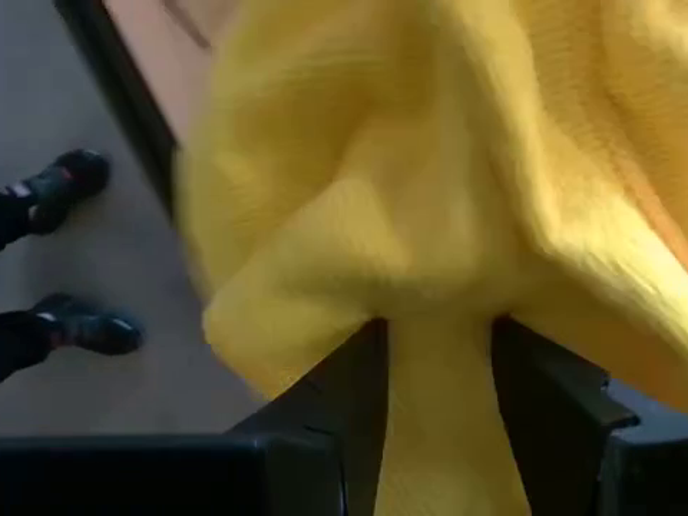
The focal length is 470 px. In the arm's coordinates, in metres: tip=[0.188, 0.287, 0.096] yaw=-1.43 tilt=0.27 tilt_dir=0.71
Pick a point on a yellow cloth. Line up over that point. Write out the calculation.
Yellow cloth: pixel (469, 159)
Going straight down, the gripper lands at: (445, 338)
Error right in the picture ~ 0.005 m
Error up in the picture ~ 0.040 m
Picture right, in the arm's axes = (cos(yaw), sin(yaw)) = (cos(-1.43), sin(-1.43)) = (0.140, -0.990)
Picture up, in the arm's axes = (-sin(yaw), cos(yaw)) = (0.990, 0.140)
Move = error right * picture right + error up * picture up = 0.005 * (0.140, -0.990) + 0.040 * (0.990, 0.140) = (0.040, 0.001) m
New position = tip + move = (0.188, 0.287) + (0.040, 0.001) = (0.228, 0.288) m
Distance to move = sqrt(0.040**2 + 0.001**2) = 0.040 m
Lined up to begin with (within 0.02 m)? 0.040 >= 0.02, so no
